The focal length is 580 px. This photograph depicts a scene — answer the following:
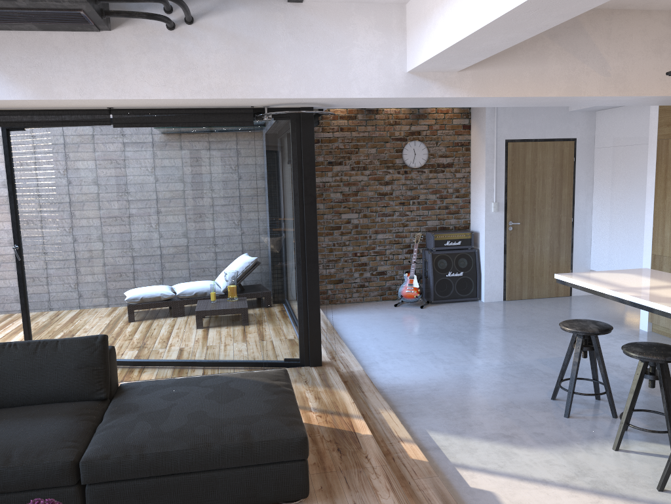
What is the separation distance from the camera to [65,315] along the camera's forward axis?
4946 mm

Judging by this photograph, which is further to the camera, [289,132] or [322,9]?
[289,132]

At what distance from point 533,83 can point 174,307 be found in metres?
3.29

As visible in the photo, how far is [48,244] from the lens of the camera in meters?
4.87

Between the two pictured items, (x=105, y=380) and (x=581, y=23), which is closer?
(x=105, y=380)

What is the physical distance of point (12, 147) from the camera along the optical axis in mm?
4780

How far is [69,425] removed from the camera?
9.23 ft

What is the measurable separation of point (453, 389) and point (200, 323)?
7.03ft

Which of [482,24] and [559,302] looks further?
[559,302]

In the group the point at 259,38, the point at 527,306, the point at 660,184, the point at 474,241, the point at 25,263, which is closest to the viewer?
the point at 259,38

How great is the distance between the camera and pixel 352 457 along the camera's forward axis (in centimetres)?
319

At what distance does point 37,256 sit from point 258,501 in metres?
3.30

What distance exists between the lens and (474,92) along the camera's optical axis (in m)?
4.12

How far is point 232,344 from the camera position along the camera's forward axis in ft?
15.8

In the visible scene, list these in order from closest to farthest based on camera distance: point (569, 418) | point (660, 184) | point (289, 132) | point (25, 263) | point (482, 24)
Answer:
point (482, 24)
point (569, 418)
point (289, 132)
point (25, 263)
point (660, 184)

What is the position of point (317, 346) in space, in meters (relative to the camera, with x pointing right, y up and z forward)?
(-0.15, -0.69, 4.70)

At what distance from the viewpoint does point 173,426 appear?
2.76 meters

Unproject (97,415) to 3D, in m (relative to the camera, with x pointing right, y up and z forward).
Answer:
(-1.23, -0.80, 3.01)

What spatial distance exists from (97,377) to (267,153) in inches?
84.9

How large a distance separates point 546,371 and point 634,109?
12.4 ft

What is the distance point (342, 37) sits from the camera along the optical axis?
3.91 m

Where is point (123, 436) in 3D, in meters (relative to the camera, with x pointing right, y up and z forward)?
(-0.98, -0.81, 2.69)

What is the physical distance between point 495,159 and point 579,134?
1228 millimetres
